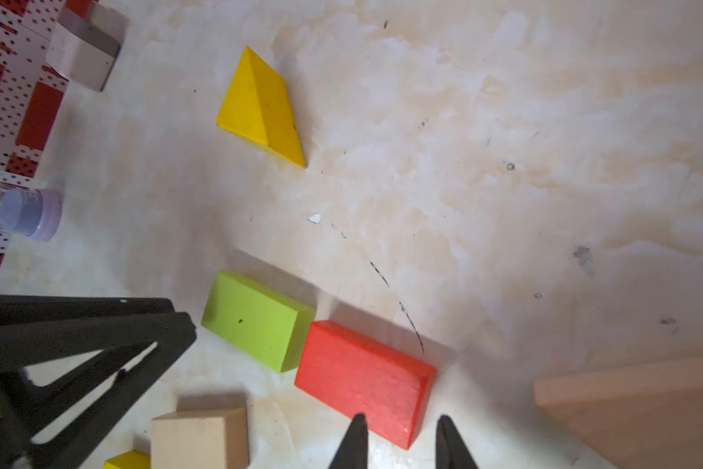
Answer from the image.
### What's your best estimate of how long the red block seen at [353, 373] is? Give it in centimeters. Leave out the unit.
5.9

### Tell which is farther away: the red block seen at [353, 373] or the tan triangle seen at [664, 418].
red block

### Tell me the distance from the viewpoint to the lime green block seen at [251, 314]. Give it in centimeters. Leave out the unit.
15.8

